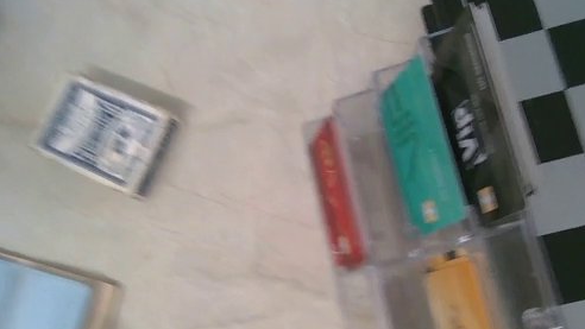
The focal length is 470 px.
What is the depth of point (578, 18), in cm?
27.5
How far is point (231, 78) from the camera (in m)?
0.34
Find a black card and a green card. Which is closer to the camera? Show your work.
Black card: at (472, 134), depth: about 21.7 cm
Green card: at (422, 158), depth: about 24.0 cm
Depths: 21.7 < 24.0
Closer: black card
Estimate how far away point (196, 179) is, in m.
0.34
